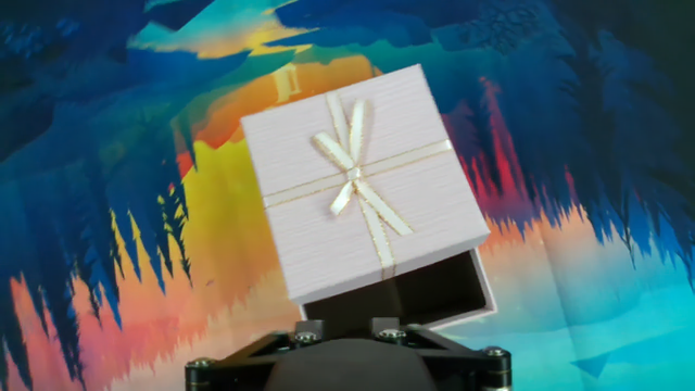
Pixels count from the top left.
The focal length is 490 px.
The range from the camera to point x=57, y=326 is 43.4 cm.
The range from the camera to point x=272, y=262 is 44.6 cm.
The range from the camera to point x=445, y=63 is 45.8 cm.
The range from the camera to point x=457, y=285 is 43.5 cm.
